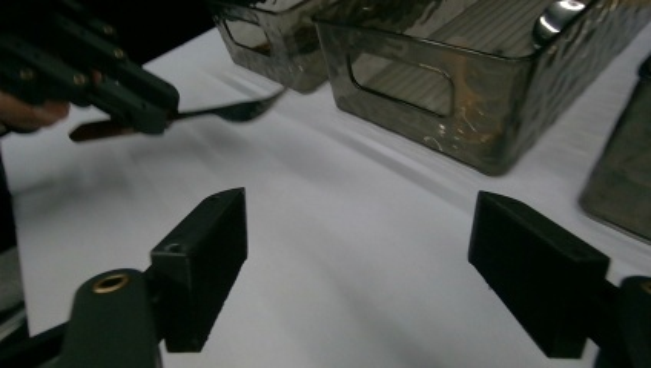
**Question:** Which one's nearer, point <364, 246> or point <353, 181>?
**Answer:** Between point <364, 246> and point <353, 181>, the one more in the foreground is point <364, 246>.

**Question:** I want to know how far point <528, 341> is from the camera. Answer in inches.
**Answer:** The distance between the lens and point <528, 341> is 5.5 in.

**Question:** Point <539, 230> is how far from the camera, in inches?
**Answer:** Along the camera's viewing axis, point <539, 230> is 2.9 in out.

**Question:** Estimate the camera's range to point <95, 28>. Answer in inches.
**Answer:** The distance from the camera to point <95, 28> is 8.4 in.

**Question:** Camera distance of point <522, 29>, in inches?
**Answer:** Along the camera's viewing axis, point <522, 29> is 11.7 in out.

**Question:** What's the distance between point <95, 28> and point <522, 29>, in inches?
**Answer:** Measured in 3D, the distance from point <95, 28> to point <522, 29> is 13.3 in.

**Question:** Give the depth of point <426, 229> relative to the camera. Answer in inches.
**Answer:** From the lens, point <426, 229> is about 7.3 in away.

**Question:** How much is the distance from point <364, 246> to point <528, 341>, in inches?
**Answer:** The distance from point <364, 246> to point <528, 341> is 3.4 in.

